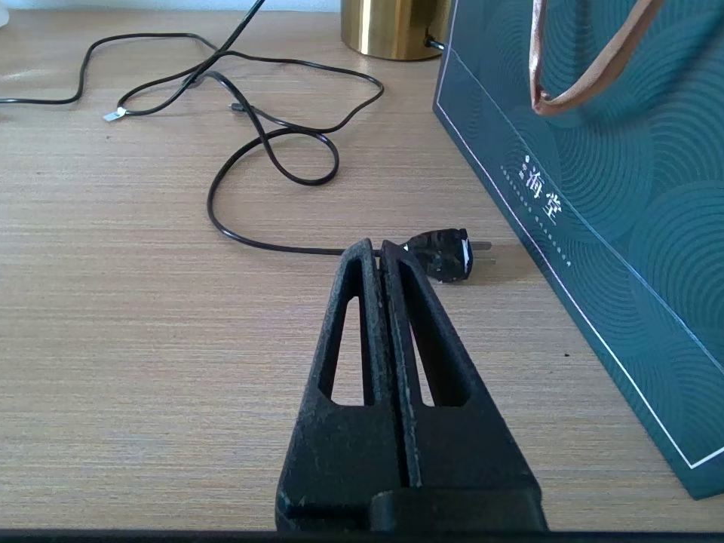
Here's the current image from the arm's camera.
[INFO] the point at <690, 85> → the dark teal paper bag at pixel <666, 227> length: 56 millimetres
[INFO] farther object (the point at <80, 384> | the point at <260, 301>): the point at <260, 301>
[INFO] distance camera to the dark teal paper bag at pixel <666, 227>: 212 millimetres
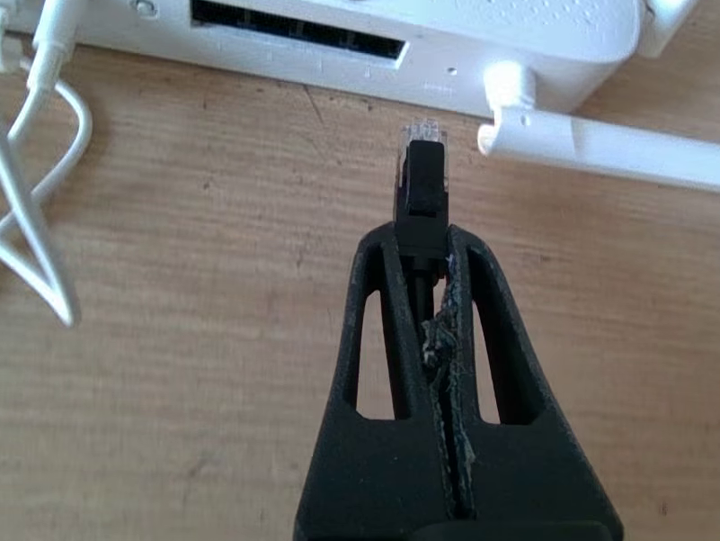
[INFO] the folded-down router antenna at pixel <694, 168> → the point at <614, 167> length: 27 millimetres
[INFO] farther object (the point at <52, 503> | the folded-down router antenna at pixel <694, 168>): the folded-down router antenna at pixel <694, 168>
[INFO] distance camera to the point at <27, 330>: 144 millimetres
